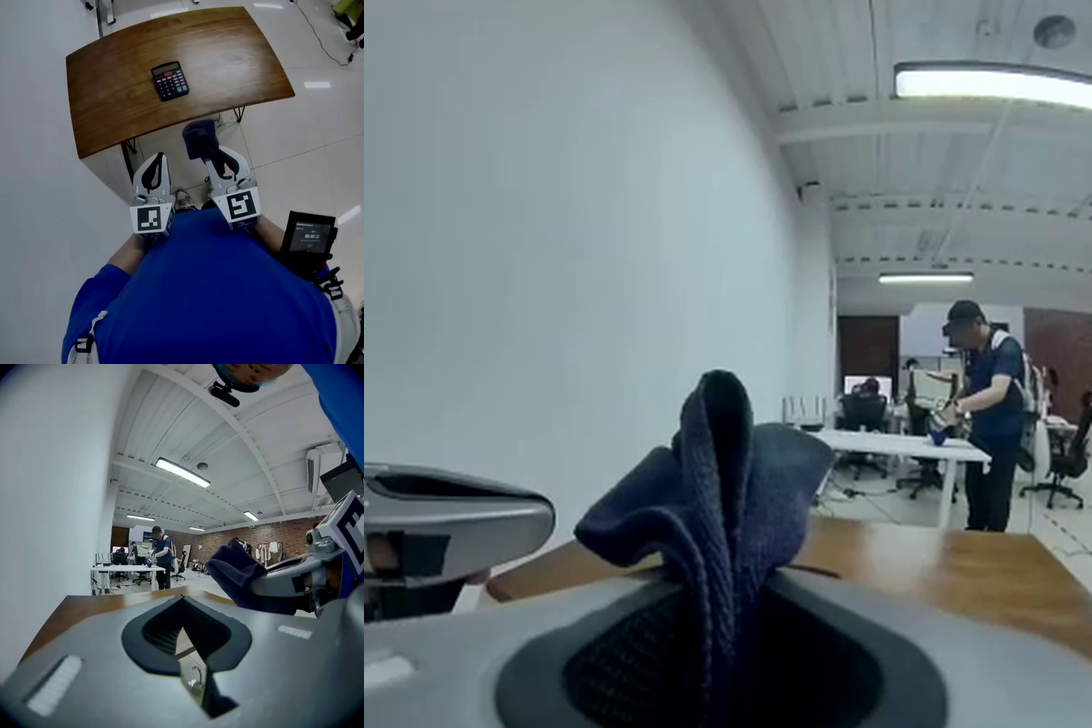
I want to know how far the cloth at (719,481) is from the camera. 10 cm
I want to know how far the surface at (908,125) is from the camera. 164 cm
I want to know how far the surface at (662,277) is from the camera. 98 cm
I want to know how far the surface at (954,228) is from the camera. 268 cm
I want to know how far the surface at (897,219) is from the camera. 272 cm
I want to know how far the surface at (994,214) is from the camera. 234 cm
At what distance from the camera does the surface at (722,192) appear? 134 cm
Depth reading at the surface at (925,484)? 253 cm
